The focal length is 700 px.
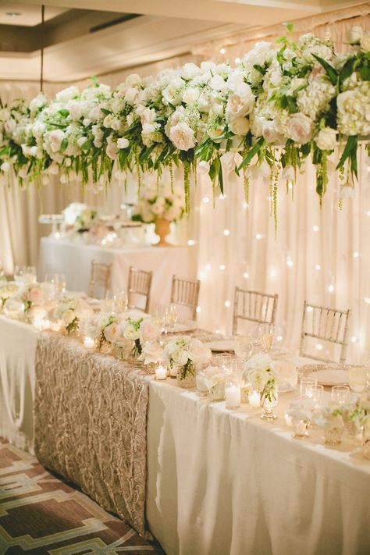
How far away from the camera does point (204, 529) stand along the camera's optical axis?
2988 mm

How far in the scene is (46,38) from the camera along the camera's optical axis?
7.03 m

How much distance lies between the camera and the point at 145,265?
22.4 feet

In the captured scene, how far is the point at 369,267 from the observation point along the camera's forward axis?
5.40 m

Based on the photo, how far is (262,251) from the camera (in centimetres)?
641

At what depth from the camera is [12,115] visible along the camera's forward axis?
4480 mm

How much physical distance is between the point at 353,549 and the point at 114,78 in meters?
6.84

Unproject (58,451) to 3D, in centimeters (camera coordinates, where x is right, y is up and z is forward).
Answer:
(-74, -102, 408)

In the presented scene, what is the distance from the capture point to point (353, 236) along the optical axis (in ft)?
18.0

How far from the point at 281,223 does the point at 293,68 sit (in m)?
3.66

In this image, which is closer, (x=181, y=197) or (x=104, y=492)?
(x=104, y=492)

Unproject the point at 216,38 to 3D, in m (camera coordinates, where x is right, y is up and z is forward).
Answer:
(0.29, 2.16, 6.31)

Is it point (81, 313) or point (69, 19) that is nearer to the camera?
point (81, 313)

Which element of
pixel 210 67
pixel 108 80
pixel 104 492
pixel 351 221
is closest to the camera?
pixel 210 67

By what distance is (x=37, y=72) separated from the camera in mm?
8547

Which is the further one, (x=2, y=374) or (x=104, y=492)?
(x=2, y=374)

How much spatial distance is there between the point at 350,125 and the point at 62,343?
2.25 meters

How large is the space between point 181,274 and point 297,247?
1.53m

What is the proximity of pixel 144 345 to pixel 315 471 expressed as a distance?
124 cm

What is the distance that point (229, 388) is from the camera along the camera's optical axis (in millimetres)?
2908

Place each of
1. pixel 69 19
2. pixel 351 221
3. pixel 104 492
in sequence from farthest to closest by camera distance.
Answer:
pixel 69 19, pixel 351 221, pixel 104 492

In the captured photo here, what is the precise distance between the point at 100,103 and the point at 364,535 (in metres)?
2.49

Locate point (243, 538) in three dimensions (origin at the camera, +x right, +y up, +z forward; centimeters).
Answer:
(23, -105, 279)
